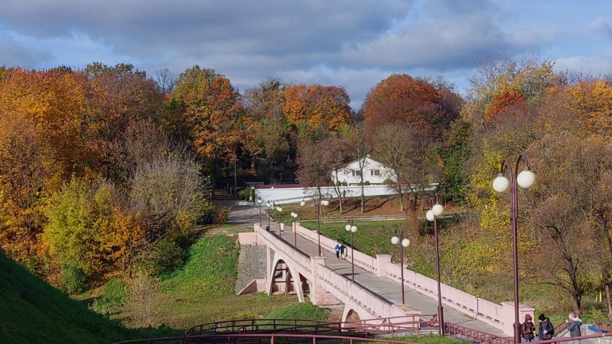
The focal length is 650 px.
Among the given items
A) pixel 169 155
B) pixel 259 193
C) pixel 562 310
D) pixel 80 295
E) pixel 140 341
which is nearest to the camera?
pixel 140 341

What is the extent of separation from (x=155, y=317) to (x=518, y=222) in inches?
843

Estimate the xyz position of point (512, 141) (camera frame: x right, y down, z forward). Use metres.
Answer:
(13.47, -2.01, 42.03)

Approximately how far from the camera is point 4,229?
1944 inches

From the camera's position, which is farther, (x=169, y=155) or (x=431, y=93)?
(x=431, y=93)

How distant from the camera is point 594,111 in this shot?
1761 inches

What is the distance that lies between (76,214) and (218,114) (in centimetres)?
2322

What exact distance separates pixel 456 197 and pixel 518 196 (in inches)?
1150

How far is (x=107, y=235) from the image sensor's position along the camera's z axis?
4988 cm

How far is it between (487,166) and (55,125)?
34.8 metres

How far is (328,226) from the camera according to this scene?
2270 inches

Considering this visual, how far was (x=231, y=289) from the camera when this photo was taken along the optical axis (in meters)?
48.9

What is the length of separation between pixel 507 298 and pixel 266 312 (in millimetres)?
14650

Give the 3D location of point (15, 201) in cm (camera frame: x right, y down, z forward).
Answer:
(-2285, 235, 5075)

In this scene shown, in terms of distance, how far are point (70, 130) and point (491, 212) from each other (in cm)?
3554

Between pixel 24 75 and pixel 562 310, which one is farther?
pixel 24 75

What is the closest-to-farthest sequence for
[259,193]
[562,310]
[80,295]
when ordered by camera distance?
1. [562,310]
2. [80,295]
3. [259,193]

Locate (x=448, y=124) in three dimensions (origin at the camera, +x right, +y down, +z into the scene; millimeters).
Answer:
(16341, -5465, 74125)

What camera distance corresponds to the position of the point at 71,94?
56750 millimetres

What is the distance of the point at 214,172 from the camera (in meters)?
74.9

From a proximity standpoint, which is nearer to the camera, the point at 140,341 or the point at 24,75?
the point at 140,341

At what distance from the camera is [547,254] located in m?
31.4

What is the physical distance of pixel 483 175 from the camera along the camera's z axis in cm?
4097
